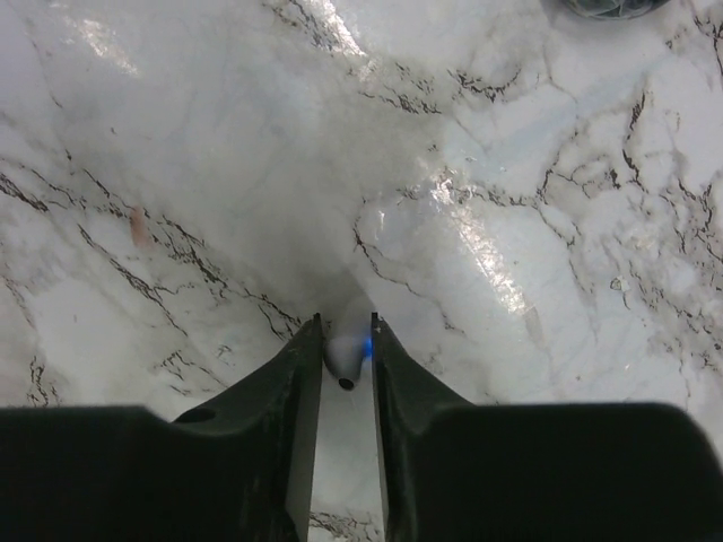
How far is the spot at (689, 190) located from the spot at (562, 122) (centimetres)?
5.2 cm

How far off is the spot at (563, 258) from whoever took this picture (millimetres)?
151 mm

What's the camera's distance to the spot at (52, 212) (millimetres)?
136 mm

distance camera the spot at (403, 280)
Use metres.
0.150 m

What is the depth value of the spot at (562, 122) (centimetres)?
13.7 cm

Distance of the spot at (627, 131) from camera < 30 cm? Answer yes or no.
yes

